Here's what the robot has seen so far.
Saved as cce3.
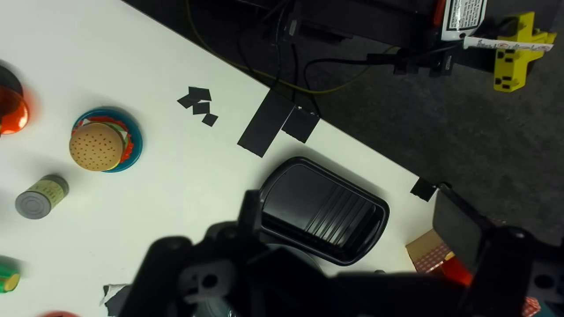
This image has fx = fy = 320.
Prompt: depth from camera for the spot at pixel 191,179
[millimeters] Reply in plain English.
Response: The camera is 548 millimetres from the spot at pixel 191,179.

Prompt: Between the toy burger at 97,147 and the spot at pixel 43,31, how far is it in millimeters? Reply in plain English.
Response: Roughly 177 millimetres in a straight line.

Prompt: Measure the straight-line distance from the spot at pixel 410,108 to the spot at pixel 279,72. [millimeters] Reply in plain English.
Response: My estimate is 592 millimetres.

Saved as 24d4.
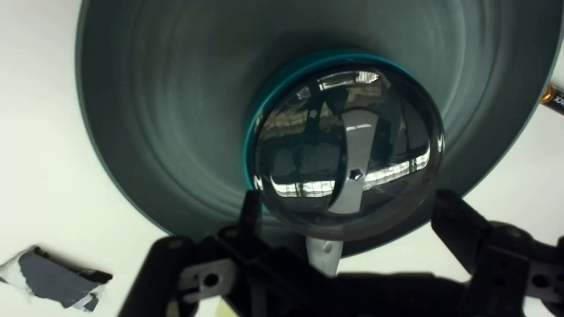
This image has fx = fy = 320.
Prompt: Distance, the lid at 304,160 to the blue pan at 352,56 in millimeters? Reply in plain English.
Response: About 57 millimetres, straight-line.

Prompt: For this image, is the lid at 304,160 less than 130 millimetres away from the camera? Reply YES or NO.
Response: NO

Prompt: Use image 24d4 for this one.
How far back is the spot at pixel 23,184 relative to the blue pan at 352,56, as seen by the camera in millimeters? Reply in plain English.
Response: 50 millimetres more distance.

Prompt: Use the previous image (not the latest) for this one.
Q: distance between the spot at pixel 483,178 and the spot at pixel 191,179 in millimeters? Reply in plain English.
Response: I get 1489 millimetres.

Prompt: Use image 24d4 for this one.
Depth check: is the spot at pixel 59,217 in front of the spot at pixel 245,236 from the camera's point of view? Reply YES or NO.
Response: NO

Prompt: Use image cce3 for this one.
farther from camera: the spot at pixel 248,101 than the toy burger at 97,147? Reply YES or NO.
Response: YES

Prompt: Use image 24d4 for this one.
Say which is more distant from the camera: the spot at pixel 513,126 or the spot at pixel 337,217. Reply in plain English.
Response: My answer is the spot at pixel 513,126.

